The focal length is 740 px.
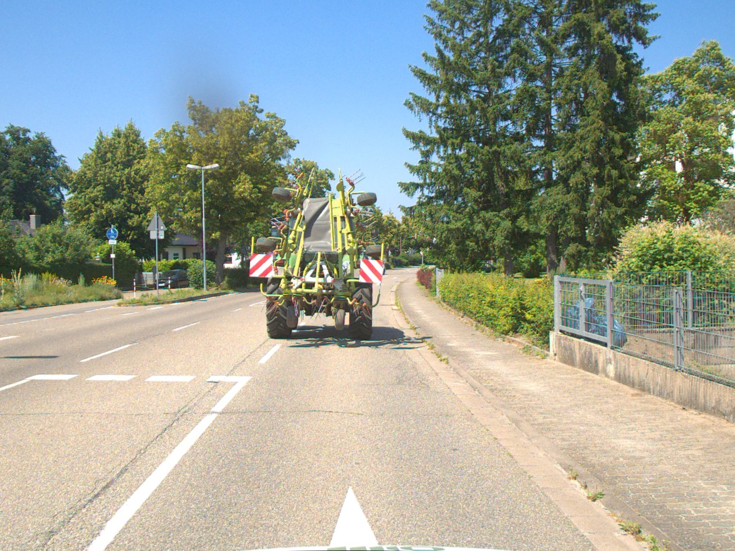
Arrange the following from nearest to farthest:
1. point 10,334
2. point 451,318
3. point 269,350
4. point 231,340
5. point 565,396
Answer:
point 565,396 < point 269,350 < point 231,340 < point 10,334 < point 451,318

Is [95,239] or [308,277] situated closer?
[308,277]

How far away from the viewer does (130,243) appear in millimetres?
57472

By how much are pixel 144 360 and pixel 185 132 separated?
3516 cm

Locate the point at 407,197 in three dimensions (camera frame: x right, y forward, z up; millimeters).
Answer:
(2024, 37572, 3786)

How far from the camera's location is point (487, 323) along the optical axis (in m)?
18.1

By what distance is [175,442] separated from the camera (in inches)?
259

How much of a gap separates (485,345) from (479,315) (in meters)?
4.71

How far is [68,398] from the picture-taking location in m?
8.70

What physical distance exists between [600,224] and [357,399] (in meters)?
28.8

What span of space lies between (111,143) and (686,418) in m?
58.1

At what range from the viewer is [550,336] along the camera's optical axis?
43.5 ft

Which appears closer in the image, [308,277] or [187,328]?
[308,277]

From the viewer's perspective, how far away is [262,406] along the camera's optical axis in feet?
27.6

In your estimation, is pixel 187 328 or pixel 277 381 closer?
pixel 277 381

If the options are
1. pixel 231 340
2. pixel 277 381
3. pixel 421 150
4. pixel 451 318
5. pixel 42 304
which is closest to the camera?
pixel 277 381

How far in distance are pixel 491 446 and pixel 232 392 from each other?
388 centimetres

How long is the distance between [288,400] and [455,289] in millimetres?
16520

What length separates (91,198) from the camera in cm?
5761

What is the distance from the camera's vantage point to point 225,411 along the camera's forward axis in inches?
315

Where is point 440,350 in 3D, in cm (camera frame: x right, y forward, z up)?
(140, 1432, -137)

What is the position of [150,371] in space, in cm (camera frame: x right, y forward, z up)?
(-328, 1113, -138)

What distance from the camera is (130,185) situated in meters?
57.7
